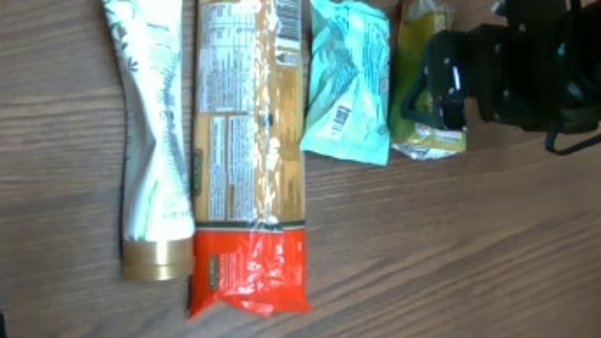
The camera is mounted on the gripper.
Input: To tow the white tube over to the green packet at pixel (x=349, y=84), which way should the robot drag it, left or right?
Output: right
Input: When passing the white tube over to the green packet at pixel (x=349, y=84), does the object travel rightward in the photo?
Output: yes
